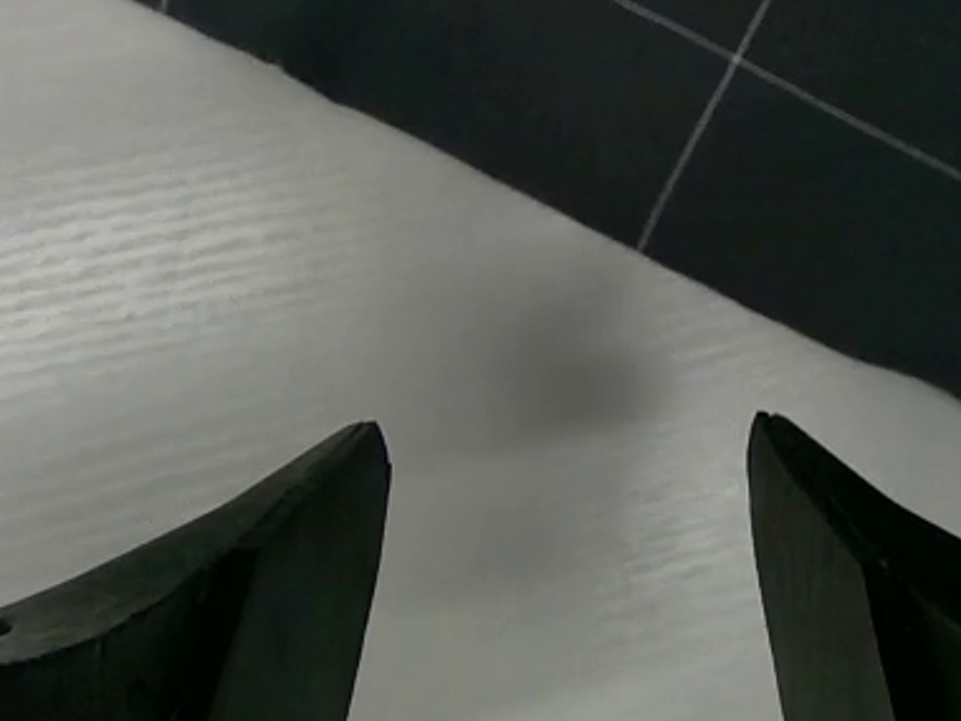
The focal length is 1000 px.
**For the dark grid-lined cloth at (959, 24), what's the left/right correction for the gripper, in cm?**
right by 8

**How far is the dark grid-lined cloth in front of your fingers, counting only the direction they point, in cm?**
9

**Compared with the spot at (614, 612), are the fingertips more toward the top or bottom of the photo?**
top

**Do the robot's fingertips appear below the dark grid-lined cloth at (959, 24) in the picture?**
yes

